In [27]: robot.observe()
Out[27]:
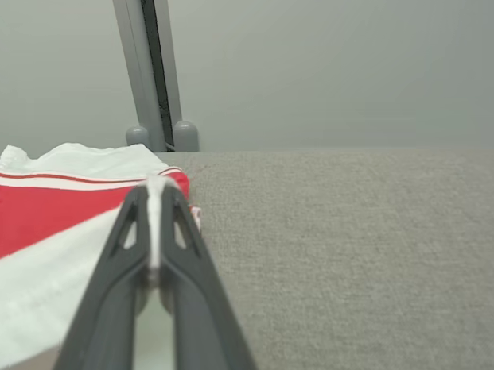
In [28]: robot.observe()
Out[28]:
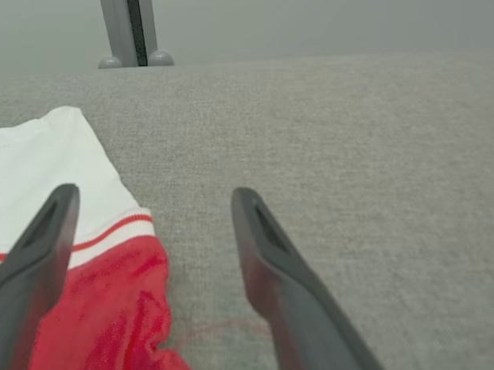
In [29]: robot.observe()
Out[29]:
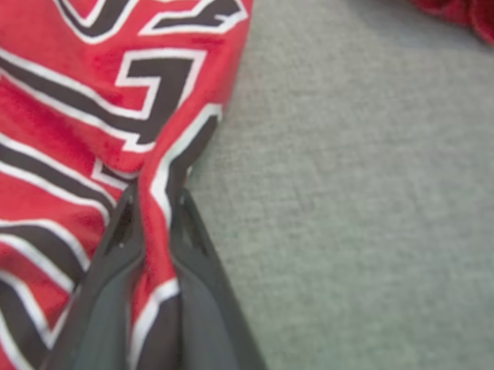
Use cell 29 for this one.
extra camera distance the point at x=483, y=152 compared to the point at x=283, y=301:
1.0 inches
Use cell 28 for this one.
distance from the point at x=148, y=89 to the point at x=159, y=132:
2.1 inches
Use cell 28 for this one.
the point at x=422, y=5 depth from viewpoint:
22.0 inches
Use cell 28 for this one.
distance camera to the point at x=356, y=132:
8.2 inches
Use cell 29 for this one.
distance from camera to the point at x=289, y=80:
4.8 inches
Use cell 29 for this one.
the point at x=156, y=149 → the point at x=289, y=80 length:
2.0 inches
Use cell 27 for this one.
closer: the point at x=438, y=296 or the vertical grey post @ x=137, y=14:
The point at x=438, y=296
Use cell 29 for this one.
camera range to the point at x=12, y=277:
2.9 inches
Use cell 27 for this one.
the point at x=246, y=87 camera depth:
22.9 inches
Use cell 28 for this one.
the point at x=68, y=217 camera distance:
3.5 inches
